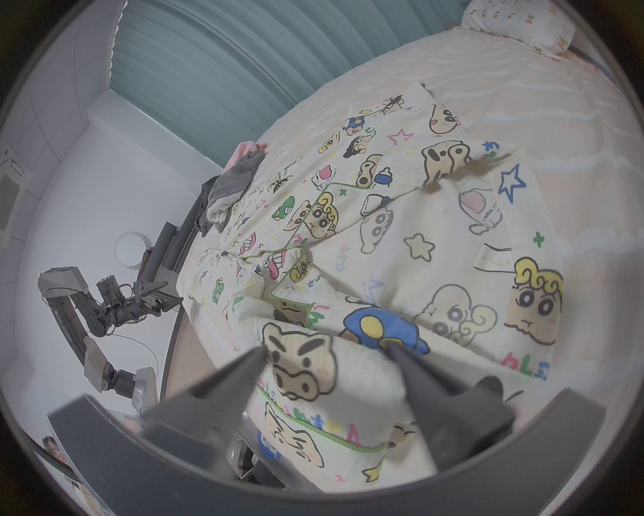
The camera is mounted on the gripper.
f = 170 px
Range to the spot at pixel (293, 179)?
The spot at pixel (293, 179) lies at roughly 10.9 inches from the camera.

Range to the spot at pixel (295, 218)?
The spot at pixel (295, 218) lies at roughly 9.4 inches from the camera.

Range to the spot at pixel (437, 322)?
The spot at pixel (437, 322) lies at roughly 3.4 inches from the camera.

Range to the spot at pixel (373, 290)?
The spot at pixel (373, 290) lies at roughly 4.4 inches from the camera.

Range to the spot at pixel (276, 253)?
The spot at pixel (276, 253) lies at roughly 8.5 inches from the camera.

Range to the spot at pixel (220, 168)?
The spot at pixel (220, 168) lies at roughly 87.4 inches from the camera.

